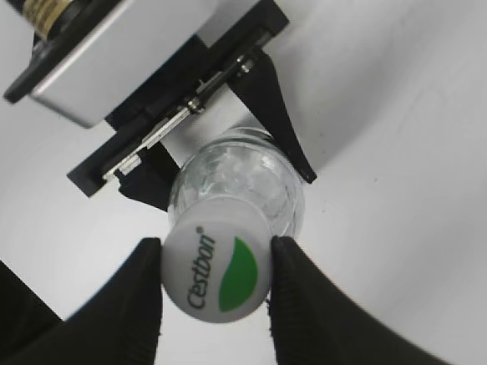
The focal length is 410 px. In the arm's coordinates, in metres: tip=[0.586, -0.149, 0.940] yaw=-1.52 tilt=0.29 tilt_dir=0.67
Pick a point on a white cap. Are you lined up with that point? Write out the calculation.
White cap: at (215, 271)
Spot straight below the gripper: (217, 270)
Offset right in the image ≈ 0.002 m
Offset up in the image ≈ 0.008 m
Image right, in the arm's axes = (cos(yaw), sin(yaw)) = (cos(-1.52), sin(-1.52)) = (0.051, -0.999)
Image up, in the arm's axes = (-sin(yaw), cos(yaw)) = (0.999, 0.051)
Move = offset right · image right + offset up · image up = 0.002 · (0.051, -0.999) + 0.008 · (0.999, 0.051) = (0.008, -0.002) m
Target = tip + move = (0.586, -0.149) + (0.008, -0.002) = (0.594, -0.151) m
Length of the move = √(0.008² + (-0.002)²) = 0.008 m
Lined up (within 0.02 m)? 0.008 < 0.02, so yes
